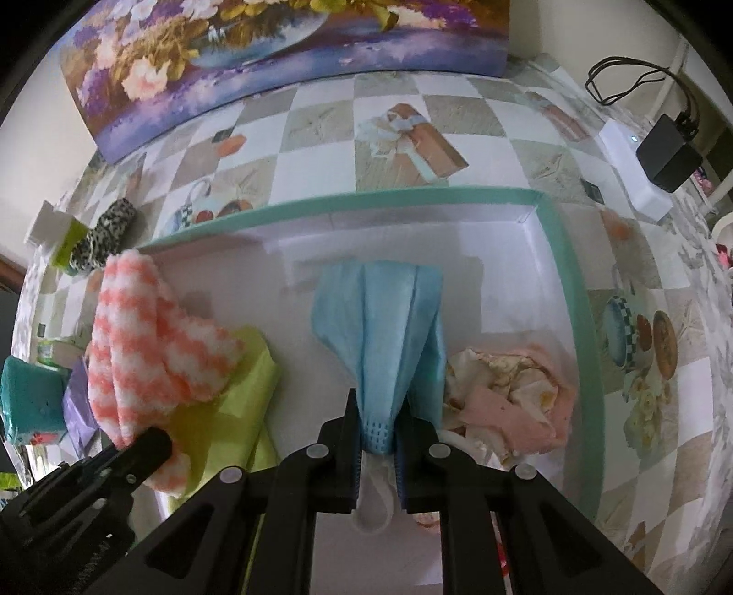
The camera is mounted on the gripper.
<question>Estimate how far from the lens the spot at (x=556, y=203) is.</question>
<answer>The camera is 15.6 cm from the spot at (x=556, y=203).</answer>
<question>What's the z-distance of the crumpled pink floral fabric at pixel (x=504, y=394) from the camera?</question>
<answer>About 11.1 cm from the camera.</answer>
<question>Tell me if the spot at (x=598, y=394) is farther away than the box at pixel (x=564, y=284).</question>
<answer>Nope</answer>
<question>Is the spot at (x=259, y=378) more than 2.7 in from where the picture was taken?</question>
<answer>Yep</answer>
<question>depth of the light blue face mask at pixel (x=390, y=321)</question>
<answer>I'd estimate 11.1 cm.</answer>
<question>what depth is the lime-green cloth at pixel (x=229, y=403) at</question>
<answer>Approximately 12.7 cm.</answer>
